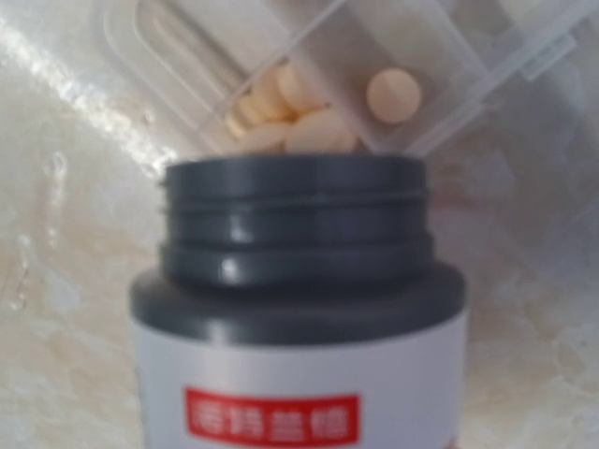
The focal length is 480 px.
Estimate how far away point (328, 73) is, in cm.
10.1
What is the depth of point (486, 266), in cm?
12.1
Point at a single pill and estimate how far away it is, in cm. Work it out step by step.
Position in the image: (394, 95)
Edge pixels: (371, 78), (414, 112)
Size in the image = √((414 − 371)² + (112 − 78)²) = 55 px
True size ≈ 1.2 cm
Depth = focal length × true size / size in the image = 480 × 1.2 / 55 = 10.5 cm
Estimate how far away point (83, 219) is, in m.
0.12
